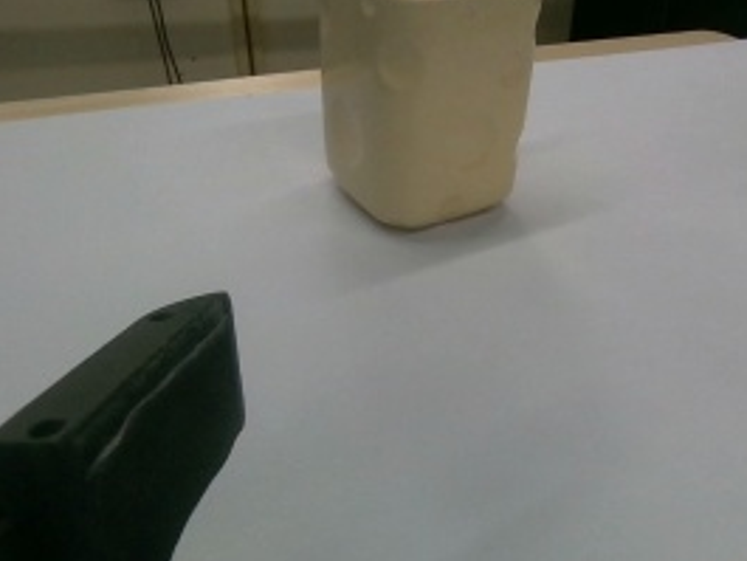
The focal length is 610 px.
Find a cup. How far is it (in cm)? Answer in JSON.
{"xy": [424, 49], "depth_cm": 24.1}
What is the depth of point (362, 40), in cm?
24.9
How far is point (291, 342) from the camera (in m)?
0.233
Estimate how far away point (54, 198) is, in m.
0.301
